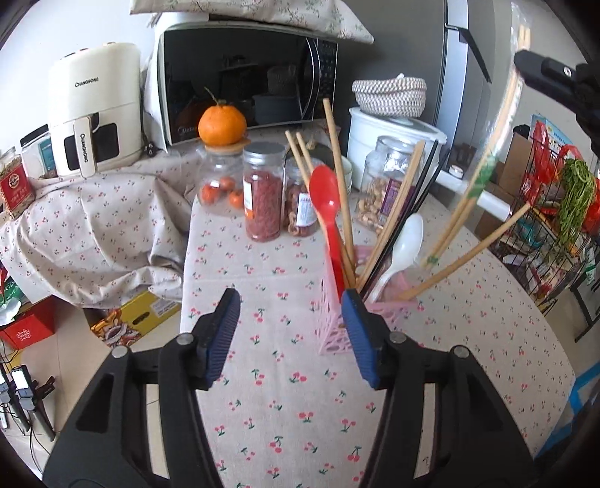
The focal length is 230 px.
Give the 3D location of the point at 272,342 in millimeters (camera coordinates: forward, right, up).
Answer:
(239, -19, -119)

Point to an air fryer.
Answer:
(89, 109)

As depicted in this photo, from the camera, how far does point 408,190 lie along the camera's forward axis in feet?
0.640

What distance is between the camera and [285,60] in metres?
0.419

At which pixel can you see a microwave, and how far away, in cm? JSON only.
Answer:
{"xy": [244, 78], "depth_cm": 39.9}

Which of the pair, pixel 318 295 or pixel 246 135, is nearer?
pixel 318 295

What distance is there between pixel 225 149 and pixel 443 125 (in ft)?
1.909

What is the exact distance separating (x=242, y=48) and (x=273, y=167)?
12.06 inches

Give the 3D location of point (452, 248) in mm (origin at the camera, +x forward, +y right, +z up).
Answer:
(377, 325, -26)

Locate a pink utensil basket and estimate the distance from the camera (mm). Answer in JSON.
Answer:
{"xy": [332, 330], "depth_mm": 193}

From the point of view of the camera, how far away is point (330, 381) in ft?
0.670

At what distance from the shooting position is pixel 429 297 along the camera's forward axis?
289 mm

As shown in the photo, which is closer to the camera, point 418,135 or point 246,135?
point 418,135

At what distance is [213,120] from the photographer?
322 mm

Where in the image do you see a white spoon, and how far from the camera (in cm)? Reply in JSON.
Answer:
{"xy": [405, 240], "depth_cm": 18.5}

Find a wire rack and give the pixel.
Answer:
(555,225)

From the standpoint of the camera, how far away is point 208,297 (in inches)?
10.91

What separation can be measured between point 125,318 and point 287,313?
44.8 centimetres

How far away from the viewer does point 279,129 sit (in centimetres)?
57.1

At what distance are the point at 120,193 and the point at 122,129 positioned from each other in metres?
0.137

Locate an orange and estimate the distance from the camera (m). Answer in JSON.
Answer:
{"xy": [222, 126], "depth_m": 0.327}

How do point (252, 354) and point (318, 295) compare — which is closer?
point (252, 354)

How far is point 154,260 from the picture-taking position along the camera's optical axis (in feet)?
1.565
